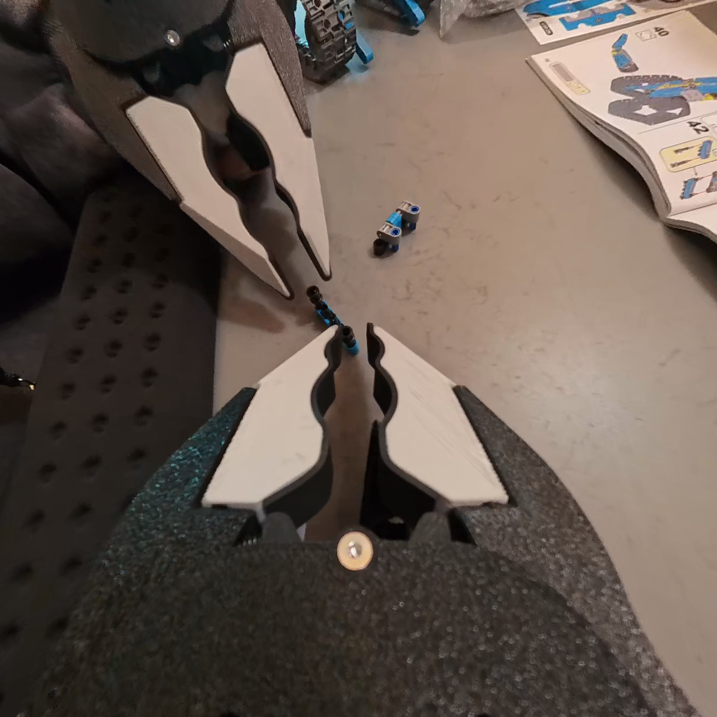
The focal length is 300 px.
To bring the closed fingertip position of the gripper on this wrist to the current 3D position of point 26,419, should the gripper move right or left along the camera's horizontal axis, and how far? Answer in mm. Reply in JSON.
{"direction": "left", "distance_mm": 193}

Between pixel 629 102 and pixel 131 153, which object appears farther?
pixel 629 102

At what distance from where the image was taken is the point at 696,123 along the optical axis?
0.609ft

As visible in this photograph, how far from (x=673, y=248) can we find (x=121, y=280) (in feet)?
1.096

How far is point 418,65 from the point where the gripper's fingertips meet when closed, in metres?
0.277

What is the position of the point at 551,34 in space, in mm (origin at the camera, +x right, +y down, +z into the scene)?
(167, -281, 261)

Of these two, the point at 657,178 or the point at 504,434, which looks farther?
the point at 657,178

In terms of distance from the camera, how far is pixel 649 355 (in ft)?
0.512

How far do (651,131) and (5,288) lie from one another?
0.446m

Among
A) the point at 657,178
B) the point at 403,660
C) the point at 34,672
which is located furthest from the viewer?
the point at 657,178

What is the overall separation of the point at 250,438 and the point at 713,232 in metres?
0.249

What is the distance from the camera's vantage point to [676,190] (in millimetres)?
178

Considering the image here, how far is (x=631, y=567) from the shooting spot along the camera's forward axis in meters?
0.126

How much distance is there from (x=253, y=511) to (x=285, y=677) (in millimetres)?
28

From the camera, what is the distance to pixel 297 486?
67mm

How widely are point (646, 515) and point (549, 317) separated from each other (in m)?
0.101

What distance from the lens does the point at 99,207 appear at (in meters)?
0.217

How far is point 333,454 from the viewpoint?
0.516 feet

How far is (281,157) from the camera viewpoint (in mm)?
141

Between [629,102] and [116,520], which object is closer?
[116,520]

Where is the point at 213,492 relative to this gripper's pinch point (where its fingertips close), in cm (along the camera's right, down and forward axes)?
(-3.0, 4.4, -8.7)

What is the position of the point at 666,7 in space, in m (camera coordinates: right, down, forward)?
(0.260, -0.296, 0.254)

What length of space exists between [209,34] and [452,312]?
0.171 m

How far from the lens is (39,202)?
0.225 m

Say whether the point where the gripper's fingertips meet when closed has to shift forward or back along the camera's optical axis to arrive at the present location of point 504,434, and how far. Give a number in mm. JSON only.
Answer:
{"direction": "back", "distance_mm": 74}

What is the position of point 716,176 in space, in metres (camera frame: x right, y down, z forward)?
(0.210, -0.107, 0.177)

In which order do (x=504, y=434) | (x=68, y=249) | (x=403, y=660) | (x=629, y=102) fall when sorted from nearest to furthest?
(x=403, y=660)
(x=504, y=434)
(x=629, y=102)
(x=68, y=249)
